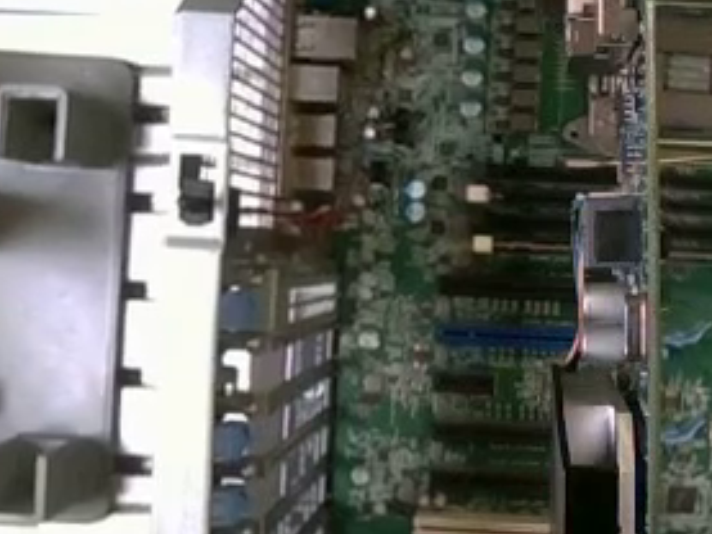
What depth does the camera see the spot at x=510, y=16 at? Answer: Depth: 42.2cm.
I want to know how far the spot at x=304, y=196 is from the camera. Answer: 42.1cm, roughly.
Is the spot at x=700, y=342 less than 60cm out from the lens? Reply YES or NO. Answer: YES
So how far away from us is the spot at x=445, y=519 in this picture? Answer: About 42.0cm from the camera.
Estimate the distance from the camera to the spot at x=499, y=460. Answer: About 42.5cm.
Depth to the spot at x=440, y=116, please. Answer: Maybe 42.8cm.
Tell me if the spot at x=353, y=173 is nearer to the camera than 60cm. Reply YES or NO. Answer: YES
